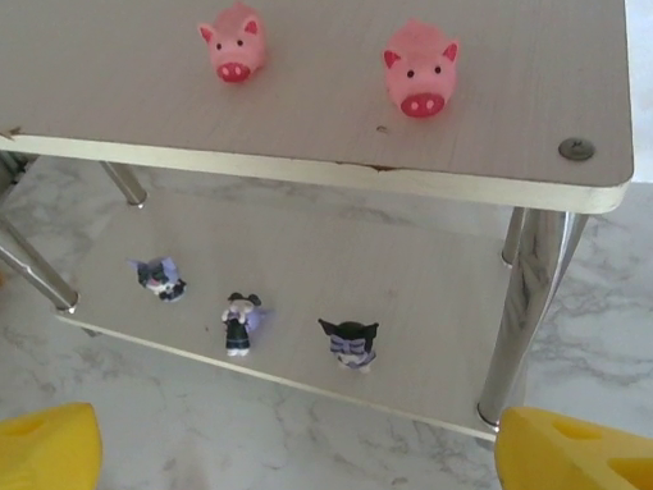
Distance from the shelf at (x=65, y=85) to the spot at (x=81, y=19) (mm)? 89 mm.
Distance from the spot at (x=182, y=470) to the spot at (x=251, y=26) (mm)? 424 mm.
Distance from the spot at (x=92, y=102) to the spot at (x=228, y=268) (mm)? 294 mm.
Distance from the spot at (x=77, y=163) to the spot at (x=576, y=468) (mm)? 895 mm.
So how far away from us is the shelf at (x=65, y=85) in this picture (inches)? 11.8 in.
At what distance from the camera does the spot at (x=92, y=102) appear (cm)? 28.3 cm.
